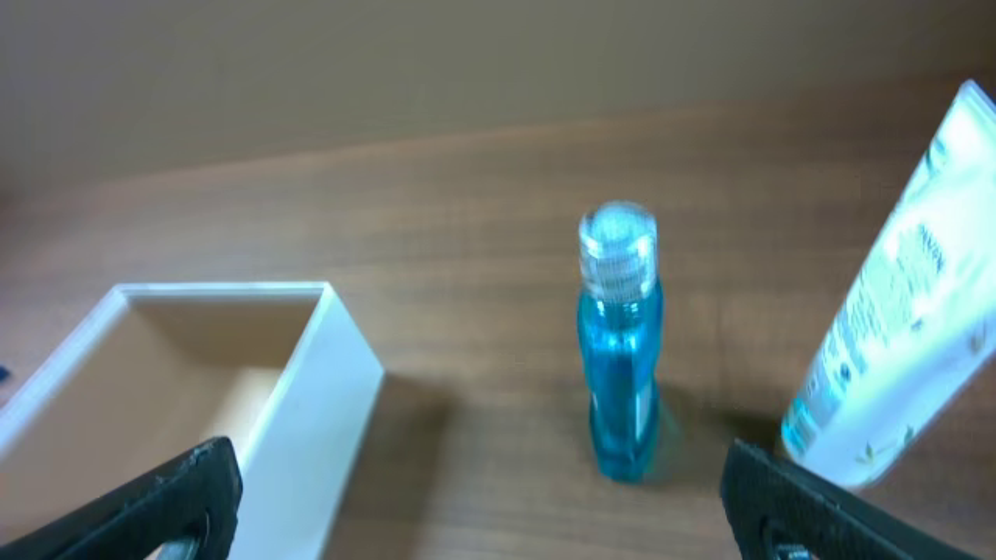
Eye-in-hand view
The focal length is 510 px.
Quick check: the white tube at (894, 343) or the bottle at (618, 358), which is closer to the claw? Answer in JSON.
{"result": "bottle"}
